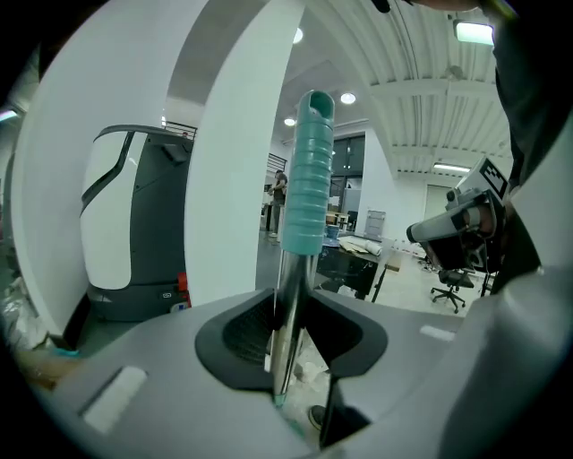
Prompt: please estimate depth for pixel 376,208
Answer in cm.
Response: Around 455 cm.

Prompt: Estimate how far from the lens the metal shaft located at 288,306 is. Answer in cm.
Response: Depth: 8 cm.

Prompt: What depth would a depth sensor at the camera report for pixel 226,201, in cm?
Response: 33 cm.

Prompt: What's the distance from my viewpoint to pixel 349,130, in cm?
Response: 504 cm from the camera.

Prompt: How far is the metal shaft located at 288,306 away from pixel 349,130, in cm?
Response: The distance is about 714 cm.

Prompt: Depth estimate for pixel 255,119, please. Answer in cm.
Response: About 33 cm from the camera.

